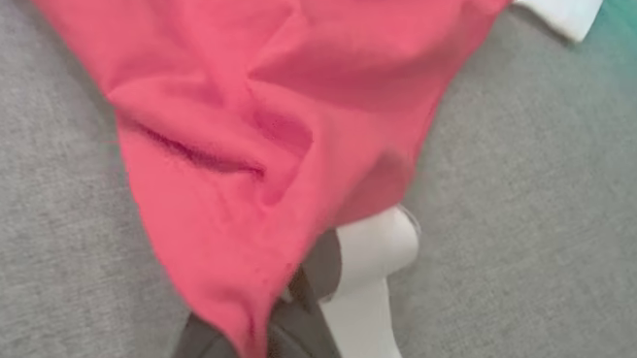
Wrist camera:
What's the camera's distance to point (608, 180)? 0.228 meters.
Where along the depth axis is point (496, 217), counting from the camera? 0.191 meters.
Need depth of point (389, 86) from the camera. 0.181 meters.
